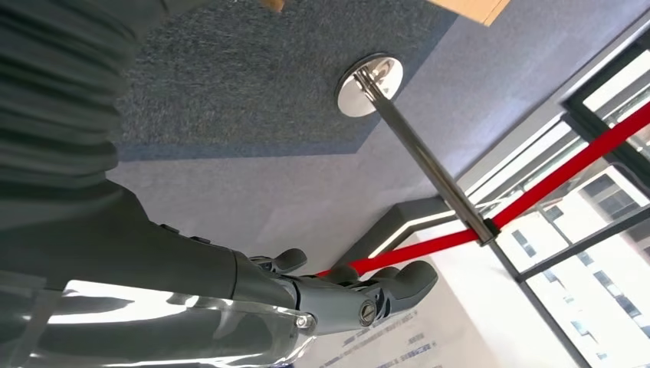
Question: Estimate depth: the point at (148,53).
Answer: Approx. 95.9 centimetres.

